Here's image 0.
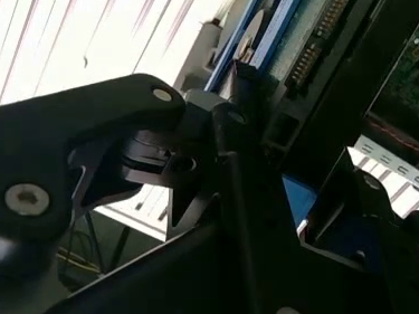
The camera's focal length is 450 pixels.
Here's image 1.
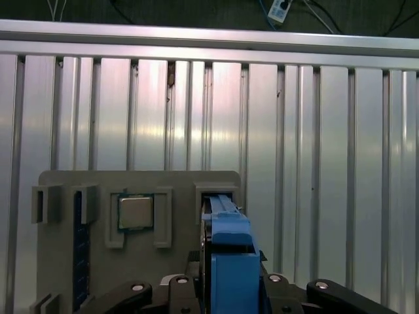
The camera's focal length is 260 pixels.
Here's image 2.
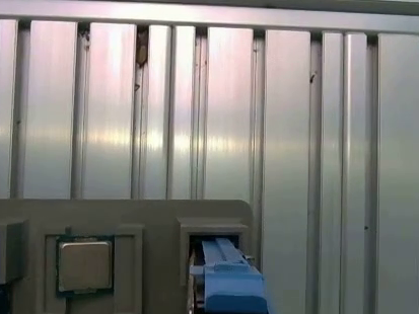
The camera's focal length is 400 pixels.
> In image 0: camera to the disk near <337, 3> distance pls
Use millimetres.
113 millimeters
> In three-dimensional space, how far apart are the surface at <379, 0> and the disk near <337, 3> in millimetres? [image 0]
11 millimeters
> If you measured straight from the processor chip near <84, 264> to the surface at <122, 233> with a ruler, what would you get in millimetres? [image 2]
30 millimeters
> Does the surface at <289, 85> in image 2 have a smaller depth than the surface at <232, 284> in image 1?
nope
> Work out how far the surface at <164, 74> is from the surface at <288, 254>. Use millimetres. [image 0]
524 millimeters
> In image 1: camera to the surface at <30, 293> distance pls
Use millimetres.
267 millimeters
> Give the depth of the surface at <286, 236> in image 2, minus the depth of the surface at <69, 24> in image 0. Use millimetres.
-288 millimeters
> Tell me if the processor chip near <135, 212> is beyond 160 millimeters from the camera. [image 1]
yep
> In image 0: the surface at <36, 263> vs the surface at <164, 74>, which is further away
the surface at <164, 74>
